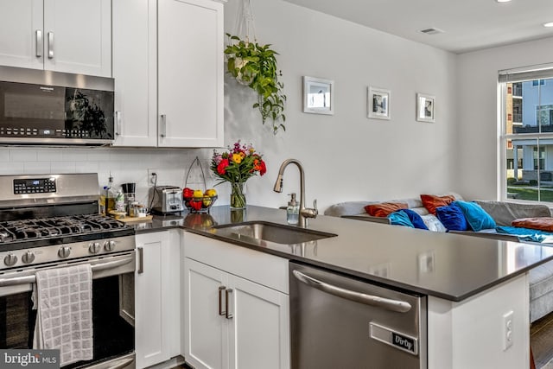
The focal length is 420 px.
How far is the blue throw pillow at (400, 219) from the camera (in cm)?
381.9
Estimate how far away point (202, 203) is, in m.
2.992
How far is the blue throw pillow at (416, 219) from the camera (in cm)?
397.9
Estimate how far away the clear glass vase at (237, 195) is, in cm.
323.6
